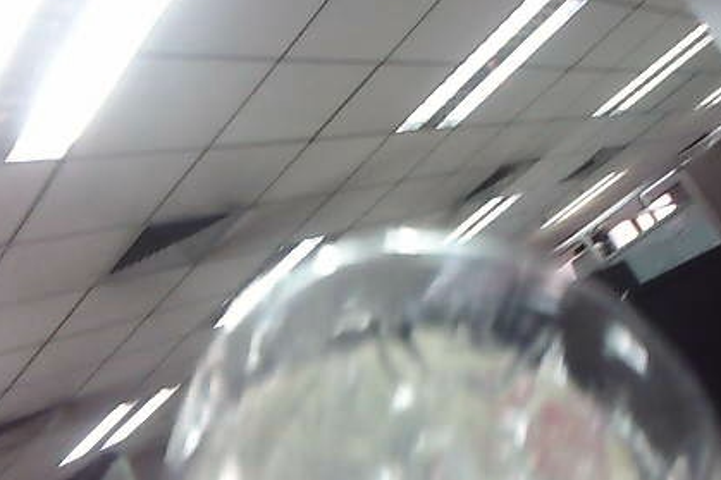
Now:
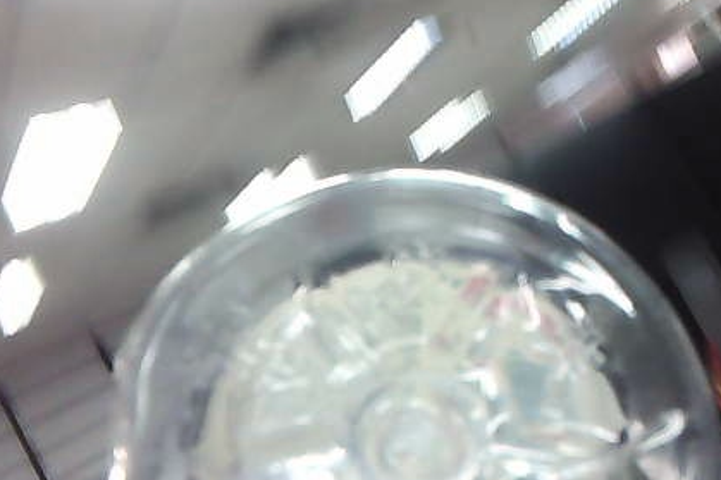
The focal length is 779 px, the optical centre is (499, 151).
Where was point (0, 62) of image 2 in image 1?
out of view
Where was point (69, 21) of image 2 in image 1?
out of view
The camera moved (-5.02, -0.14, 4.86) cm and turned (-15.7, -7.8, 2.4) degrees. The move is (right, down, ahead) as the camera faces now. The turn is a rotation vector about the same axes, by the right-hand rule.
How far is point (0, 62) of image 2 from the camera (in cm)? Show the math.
Match in image 1: out of view, so can't triangulate
Depth by eye ≈ 249.3 cm
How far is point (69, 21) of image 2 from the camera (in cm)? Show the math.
Match in image 1: out of view, so can't triangulate
Depth by eye ≈ 250.0 cm
